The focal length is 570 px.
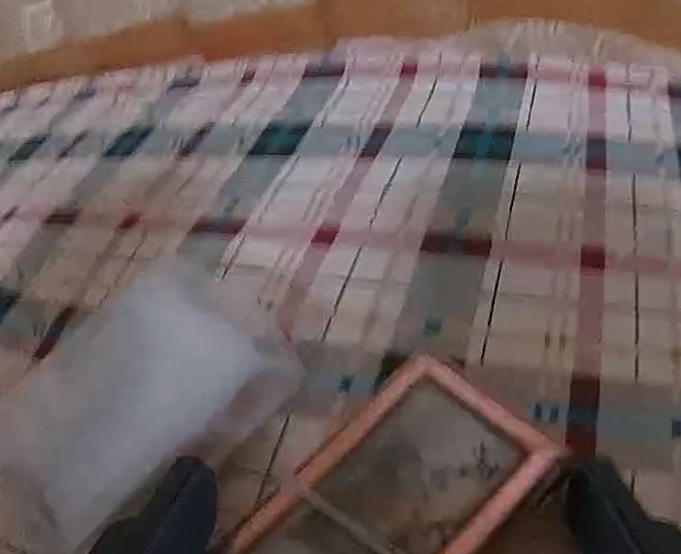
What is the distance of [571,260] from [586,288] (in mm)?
11

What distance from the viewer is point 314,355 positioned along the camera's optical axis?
0.15 meters

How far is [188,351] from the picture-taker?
132 millimetres

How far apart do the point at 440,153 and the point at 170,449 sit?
0.461ft

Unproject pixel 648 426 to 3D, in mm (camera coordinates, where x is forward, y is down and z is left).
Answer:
(118, 35, -74)

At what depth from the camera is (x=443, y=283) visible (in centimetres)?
16.1

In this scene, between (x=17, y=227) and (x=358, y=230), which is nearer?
(x=358, y=230)

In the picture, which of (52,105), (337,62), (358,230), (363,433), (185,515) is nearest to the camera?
(185,515)

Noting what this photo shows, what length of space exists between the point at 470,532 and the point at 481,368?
51 millimetres

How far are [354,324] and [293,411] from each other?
30mm

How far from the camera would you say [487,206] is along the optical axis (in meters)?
0.18

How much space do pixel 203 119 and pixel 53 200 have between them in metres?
0.08

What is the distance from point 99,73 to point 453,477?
0.34m

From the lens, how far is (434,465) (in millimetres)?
106

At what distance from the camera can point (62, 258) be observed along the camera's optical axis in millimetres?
207

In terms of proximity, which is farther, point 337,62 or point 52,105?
point 52,105

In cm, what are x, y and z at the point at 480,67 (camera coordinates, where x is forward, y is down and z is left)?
(24.1, -9.6, -6.2)

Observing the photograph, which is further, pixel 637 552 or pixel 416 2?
pixel 416 2

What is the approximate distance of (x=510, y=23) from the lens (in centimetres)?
25.4

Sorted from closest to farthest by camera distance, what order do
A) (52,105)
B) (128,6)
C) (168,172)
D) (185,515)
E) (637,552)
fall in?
(637,552)
(185,515)
(168,172)
(128,6)
(52,105)

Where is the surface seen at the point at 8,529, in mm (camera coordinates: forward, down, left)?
(130, 69, 97)

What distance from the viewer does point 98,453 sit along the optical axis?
4.61 inches

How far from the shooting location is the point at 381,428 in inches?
4.44
